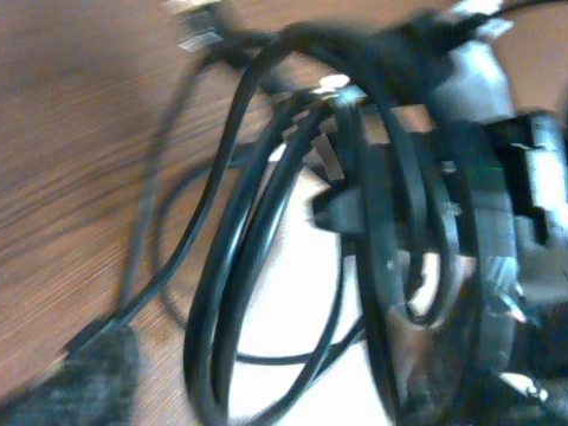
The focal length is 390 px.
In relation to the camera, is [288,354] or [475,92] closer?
[475,92]

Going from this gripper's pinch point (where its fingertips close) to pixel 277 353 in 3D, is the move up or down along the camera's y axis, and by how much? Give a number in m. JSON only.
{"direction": "down", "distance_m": 0.075}

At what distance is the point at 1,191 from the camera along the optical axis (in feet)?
0.670

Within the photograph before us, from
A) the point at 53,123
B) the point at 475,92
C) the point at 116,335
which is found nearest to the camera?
the point at 116,335

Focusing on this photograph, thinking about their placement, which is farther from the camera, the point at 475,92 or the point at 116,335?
the point at 475,92

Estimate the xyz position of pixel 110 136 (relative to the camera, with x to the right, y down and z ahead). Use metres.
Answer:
(-0.110, -0.048, 0.245)

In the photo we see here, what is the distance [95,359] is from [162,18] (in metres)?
0.275

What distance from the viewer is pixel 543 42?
70.4 centimetres

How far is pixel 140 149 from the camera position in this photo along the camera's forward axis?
0.838 feet

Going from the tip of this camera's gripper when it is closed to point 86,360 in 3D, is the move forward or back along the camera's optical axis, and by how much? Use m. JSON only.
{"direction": "back", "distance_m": 0.022}

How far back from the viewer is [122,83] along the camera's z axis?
0.839 feet

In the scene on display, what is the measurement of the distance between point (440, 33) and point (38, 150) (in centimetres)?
22.9

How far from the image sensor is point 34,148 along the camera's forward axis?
0.217m

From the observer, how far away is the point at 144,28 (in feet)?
0.894

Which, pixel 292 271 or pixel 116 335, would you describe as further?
pixel 292 271

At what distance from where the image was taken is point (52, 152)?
0.222 m

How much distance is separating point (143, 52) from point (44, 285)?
0.166 m

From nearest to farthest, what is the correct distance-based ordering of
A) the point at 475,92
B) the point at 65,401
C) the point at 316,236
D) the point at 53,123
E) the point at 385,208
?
the point at 65,401 < the point at 385,208 < the point at 475,92 < the point at 53,123 < the point at 316,236

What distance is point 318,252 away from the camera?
34.4cm

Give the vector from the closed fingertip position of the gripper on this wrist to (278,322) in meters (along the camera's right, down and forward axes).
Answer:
(-0.005, 0.052, 0.208)

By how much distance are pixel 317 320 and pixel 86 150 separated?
0.219 m

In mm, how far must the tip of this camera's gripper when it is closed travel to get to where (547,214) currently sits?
145

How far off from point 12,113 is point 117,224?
0.270 feet

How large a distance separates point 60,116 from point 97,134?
0.022 meters

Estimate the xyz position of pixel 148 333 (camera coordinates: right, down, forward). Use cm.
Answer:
(-8.4, 7.5, 23.9)

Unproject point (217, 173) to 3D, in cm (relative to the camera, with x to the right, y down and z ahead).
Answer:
(-4.9, -2.9, 28.2)

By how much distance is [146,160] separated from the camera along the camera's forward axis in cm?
25.7
